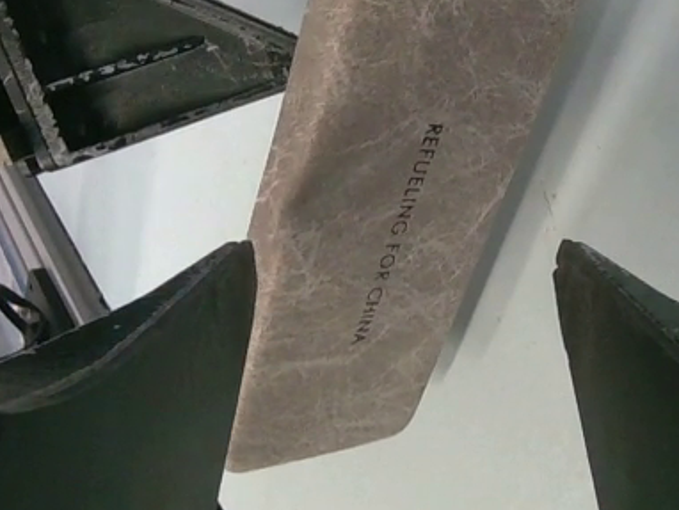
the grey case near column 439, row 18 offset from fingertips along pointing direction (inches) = 1.8
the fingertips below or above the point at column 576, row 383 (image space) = above
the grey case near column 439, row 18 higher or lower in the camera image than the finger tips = higher
